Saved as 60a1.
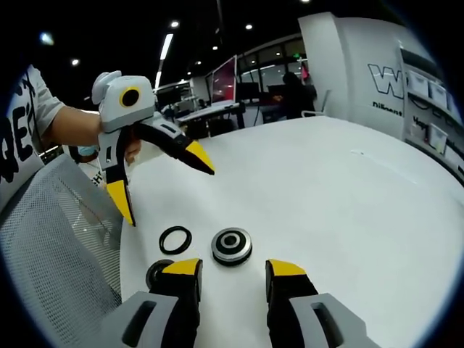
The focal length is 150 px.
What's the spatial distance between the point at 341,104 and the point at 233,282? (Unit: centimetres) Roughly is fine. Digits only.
228
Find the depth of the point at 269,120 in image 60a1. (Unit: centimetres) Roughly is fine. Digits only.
183
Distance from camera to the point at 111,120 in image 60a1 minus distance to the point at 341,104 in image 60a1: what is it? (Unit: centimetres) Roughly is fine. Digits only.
-135
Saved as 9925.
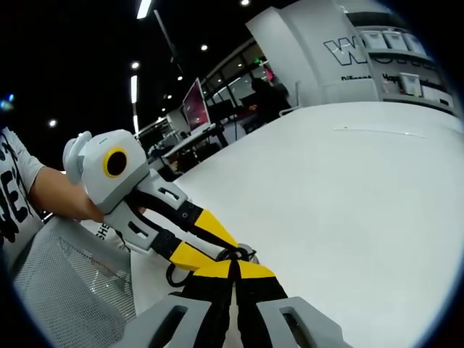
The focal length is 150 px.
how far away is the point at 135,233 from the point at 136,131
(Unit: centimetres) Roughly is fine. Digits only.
508
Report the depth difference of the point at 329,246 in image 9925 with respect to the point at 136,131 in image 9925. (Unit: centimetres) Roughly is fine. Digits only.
-377
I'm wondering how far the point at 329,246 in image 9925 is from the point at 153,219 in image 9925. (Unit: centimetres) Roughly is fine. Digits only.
35
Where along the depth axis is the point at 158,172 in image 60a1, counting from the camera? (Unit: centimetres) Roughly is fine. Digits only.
37
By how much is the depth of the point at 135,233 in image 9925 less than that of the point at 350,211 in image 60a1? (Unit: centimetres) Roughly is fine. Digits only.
6
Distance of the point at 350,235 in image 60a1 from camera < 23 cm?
yes
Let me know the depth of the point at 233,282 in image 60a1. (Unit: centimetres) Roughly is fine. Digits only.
13
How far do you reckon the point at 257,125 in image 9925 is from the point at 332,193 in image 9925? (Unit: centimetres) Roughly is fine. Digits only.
193
